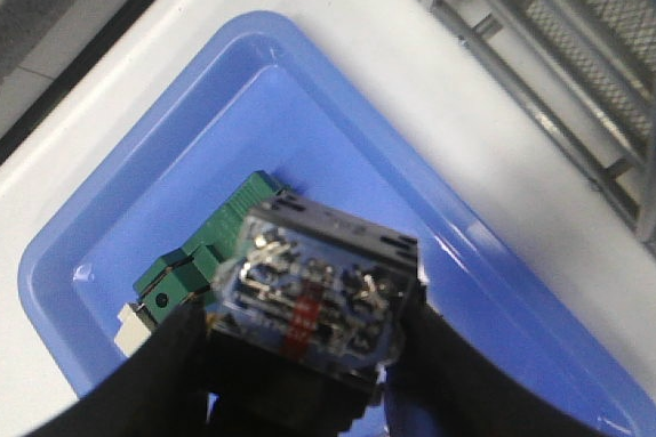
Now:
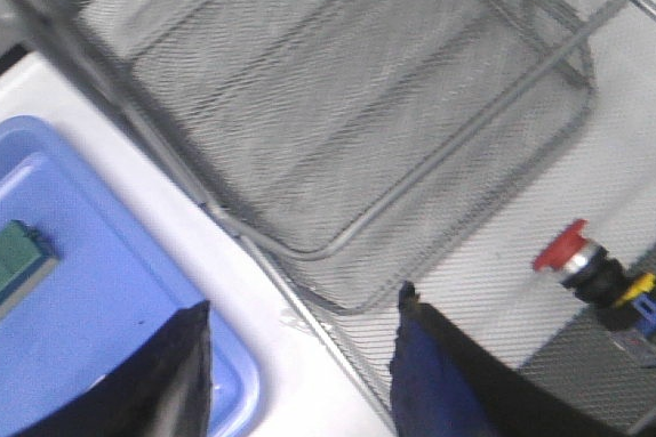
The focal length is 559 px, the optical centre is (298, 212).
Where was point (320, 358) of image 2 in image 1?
out of view
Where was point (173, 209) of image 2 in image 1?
[476, 150]
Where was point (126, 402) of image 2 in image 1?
on the gripper
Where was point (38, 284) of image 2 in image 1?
hidden
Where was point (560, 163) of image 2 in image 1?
out of view
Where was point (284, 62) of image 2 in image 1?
out of view
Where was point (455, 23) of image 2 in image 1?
out of view
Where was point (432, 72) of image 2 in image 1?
out of view
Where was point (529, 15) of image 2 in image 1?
out of view
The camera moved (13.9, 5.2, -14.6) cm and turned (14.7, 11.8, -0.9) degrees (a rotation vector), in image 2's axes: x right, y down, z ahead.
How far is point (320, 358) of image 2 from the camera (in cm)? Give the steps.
In image 1: out of view, so can't triangulate
Depth: about 42.4 cm
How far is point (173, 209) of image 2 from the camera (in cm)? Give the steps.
In image 1: (476, 150)
Lens distortion: small
Without the rotation = (476, 150) rotated by (-14.7, -11.8, 0.9) degrees = (355, 296)
Parallax in x = 355 - 173 = 182 px
Pixels from centre = 355 - 298 = 57 px
Depth = (focal length * move right - pixels from centre * move ahead) / parallax = (559 * 13.9 - 57 * (-14.6)) / 182 = (7770.1 - (-832.2)) / 182 = 8602.3 / 182 = 47.3 cm
